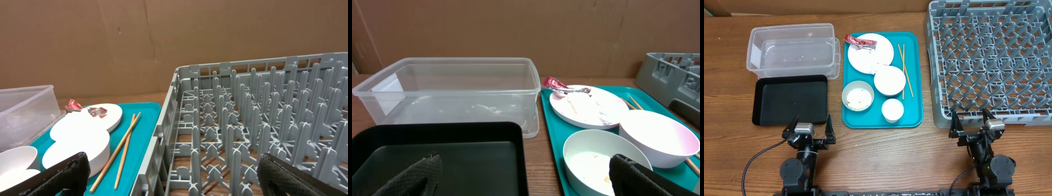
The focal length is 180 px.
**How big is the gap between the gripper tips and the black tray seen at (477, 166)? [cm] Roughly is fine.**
22

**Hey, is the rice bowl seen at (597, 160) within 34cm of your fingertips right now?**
yes

